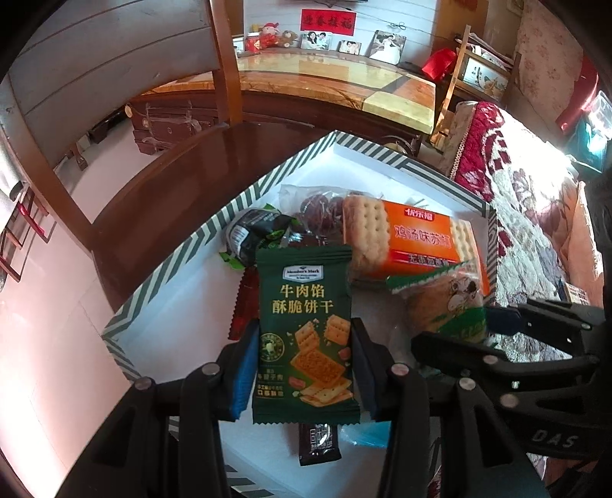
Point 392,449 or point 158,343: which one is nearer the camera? point 392,449
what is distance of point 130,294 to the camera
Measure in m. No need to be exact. 0.18
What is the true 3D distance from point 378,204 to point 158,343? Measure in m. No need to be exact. 0.19
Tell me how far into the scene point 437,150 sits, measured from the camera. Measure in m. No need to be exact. 1.10
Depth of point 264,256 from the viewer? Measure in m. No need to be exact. 0.13
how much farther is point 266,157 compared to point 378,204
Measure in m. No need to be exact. 0.13
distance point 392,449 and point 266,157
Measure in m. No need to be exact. 0.32
